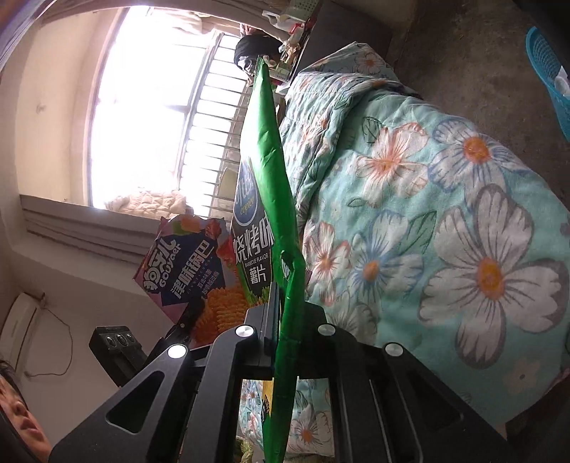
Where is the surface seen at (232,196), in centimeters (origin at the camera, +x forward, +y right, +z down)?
(252.5, -60.1, -45.6)

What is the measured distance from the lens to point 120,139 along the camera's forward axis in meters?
1.869

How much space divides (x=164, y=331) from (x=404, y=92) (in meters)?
1.754

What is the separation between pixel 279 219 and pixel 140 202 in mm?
2284

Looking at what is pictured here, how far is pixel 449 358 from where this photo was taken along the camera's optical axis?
6.5 cm

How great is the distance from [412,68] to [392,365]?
1080 mm

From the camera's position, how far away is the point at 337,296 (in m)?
0.168

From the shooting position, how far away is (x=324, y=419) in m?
0.133

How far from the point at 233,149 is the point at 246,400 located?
2.303m

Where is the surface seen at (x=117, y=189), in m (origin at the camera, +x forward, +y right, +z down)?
(1.927, -1.885, -0.522)

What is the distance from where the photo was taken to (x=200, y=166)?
2.229 metres

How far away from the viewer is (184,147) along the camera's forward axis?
6.746 feet

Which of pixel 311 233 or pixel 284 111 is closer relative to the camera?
pixel 311 233

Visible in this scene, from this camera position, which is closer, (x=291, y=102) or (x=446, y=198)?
(x=446, y=198)

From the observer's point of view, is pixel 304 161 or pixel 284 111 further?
pixel 284 111

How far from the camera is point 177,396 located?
0.170ft

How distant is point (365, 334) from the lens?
12.6 centimetres

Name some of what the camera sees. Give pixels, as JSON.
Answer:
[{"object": "blue basket", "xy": [549, 75]}, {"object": "green chip bag", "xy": [274, 199]}]
